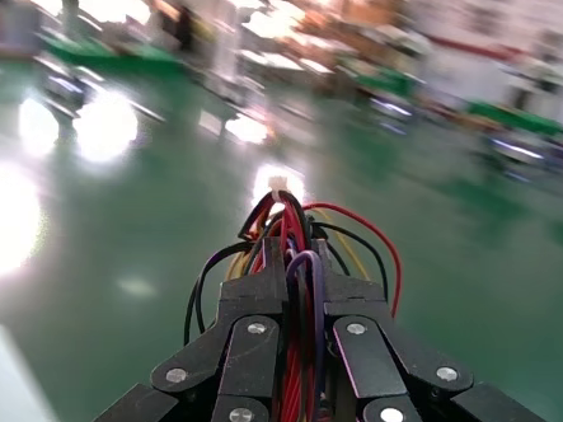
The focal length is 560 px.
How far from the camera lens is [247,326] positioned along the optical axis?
11.4 cm

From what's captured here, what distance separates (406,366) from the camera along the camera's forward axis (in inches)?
4.01

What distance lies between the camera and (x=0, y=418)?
77.1 centimetres

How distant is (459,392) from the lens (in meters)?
0.096

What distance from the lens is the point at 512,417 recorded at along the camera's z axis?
89mm

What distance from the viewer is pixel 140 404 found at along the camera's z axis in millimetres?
89

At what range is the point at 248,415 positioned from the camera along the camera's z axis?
0.087 metres

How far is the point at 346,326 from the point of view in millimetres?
116

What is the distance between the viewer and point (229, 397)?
0.298ft
